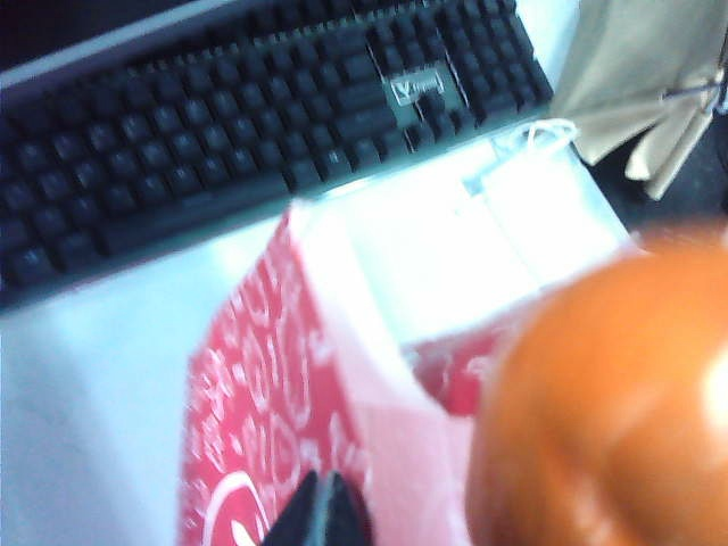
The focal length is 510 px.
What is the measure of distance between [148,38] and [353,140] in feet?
0.528

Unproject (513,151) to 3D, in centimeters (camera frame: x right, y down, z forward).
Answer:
(12.2, -10.7, 45.1)

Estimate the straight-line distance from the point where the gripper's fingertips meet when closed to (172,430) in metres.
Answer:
0.258

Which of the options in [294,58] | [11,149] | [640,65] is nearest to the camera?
[11,149]

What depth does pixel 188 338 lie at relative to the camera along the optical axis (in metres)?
0.334

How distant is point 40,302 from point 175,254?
0.081 meters

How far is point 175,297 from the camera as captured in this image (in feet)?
1.107

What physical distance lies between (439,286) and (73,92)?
0.274m

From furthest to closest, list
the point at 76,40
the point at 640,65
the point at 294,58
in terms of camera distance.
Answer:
the point at 640,65 → the point at 294,58 → the point at 76,40

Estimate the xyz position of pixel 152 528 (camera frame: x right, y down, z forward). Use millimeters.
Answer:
(-129, 148, 303)

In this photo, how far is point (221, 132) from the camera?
33.2cm

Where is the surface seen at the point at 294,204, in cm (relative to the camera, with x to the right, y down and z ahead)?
(-5.6, -4.9, 36.0)

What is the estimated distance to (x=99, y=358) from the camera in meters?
0.315

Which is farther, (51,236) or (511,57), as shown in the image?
(511,57)

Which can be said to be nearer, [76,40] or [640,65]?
[76,40]

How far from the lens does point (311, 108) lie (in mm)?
356

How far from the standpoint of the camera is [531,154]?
1.482ft

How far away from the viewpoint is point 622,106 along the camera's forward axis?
0.405 m

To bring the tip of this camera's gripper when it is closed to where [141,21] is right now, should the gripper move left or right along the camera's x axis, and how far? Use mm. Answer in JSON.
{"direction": "left", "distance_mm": 88}

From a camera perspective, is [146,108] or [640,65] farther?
[640,65]

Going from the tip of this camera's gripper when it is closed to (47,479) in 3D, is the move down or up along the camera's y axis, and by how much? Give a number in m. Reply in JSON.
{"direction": "down", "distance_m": 0.078}

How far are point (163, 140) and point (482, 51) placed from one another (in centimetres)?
25.3

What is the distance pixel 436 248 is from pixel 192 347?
0.194 metres

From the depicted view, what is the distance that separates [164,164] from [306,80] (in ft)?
0.368

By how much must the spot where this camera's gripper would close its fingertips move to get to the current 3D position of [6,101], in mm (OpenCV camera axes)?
(-137, -107, 111)

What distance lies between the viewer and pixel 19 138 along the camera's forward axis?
0.963 feet

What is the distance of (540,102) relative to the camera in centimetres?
42.7
